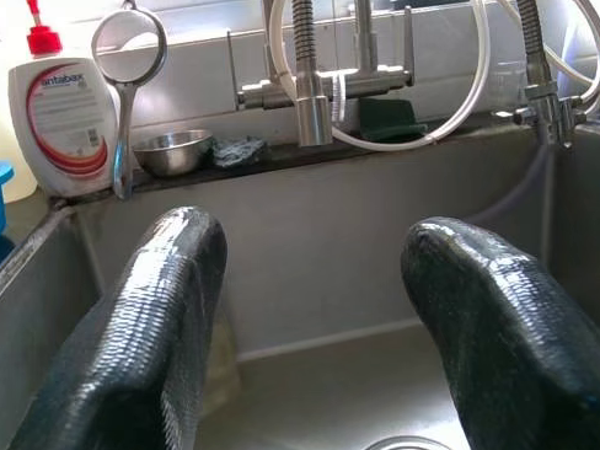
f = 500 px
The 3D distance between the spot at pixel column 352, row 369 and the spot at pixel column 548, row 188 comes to 297 mm.
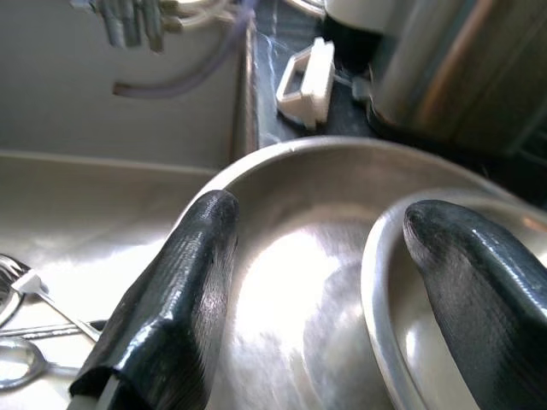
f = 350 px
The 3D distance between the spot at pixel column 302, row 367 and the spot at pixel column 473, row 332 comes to 72 mm.
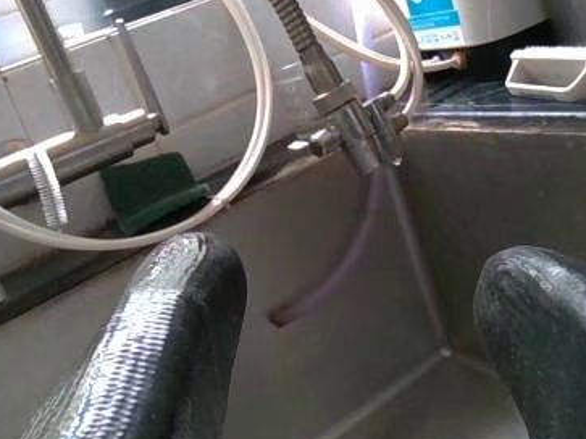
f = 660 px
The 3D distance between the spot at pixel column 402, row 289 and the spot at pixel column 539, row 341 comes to 465 mm.
